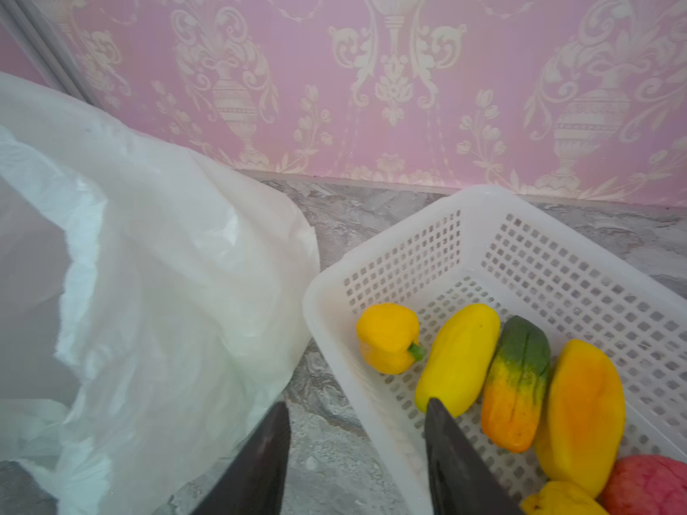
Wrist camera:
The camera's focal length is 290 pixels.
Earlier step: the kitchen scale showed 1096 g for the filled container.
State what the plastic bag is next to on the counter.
The plastic bag is next to a perforated basket holding fruits or vegetables.
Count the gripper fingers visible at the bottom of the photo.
There are two dark gripper fingers visible.
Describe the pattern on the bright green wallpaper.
The wallpaper is pink rather than green, with a pale pattern of urns and scrolling leaves.
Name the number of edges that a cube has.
A cube has twelve edges.
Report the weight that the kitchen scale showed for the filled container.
1096 g
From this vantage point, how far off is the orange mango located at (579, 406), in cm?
24.0 centimeters or so.
